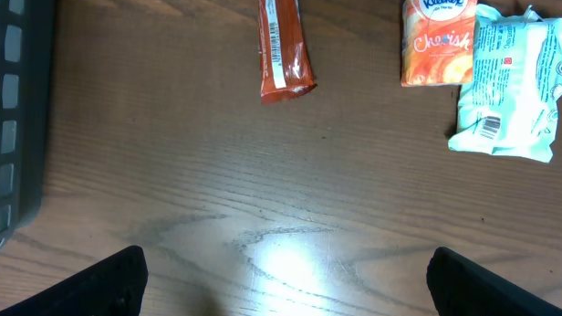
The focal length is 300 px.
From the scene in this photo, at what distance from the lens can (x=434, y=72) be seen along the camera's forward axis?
0.242m

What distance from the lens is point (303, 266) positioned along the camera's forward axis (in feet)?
0.997

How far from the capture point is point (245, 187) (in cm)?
29.3

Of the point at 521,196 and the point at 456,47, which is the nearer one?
the point at 456,47

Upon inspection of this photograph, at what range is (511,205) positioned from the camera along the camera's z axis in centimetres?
28.6

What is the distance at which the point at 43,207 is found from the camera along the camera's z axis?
0.304 meters

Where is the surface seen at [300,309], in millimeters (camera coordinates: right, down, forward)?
(21, 160, 312)

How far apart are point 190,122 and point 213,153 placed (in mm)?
37

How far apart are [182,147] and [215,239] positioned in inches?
3.91

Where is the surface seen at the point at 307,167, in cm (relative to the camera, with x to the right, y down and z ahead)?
(2.6, 0.9, 28.8)

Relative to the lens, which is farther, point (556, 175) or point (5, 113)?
point (556, 175)

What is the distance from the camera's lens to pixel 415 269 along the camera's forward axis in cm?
30.0

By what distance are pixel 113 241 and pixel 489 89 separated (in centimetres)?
38.5

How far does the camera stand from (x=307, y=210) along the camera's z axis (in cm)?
29.5

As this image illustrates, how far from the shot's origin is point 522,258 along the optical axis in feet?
0.964

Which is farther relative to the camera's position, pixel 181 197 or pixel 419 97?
pixel 181 197

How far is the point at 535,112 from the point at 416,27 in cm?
12.5

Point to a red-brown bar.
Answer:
[282, 44]
